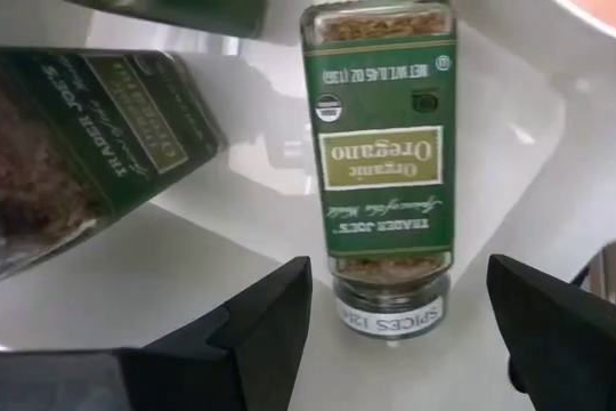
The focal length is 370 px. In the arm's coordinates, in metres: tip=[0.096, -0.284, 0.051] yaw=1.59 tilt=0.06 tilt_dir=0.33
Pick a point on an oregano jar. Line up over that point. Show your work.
Oregano jar: pixel (381, 148)
Spot straight below the gripper: (392, 255)
Error right in the image ≈ -0.004 m
Error up in the image ≈ 0.034 m
Image right, in the arm's axes = (cos(yaw), sin(yaw)) = (cos(1.59), sin(1.59)) = (-0.019, 1.000)
Image up, in the arm's axes = (-sin(yaw), cos(yaw)) = (-1.000, -0.019)
Move = error right × image right + error up × image up = -0.004 × (-0.019, 1.000) + 0.034 × (-1.000, -0.019) = (-0.034, -0.005) m
Goal = tip + move = (0.096, -0.284) + (-0.034, -0.005) = (0.062, -0.289) m
Distance to move = √((-0.034)² + (-0.005)²) = 0.034 m
Lined up to begin with (within 0.02 m)? 0.034 ≥ 0.02, so no
